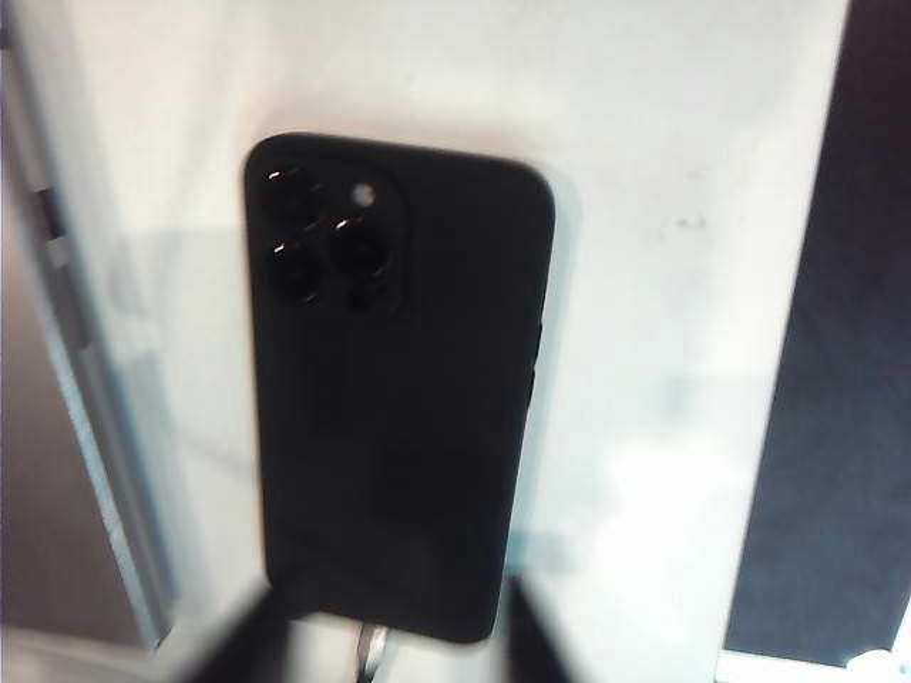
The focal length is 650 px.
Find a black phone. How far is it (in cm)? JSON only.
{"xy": [400, 256], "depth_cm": 16.6}
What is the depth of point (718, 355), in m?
0.171
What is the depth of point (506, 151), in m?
0.160
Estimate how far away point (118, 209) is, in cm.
18.9
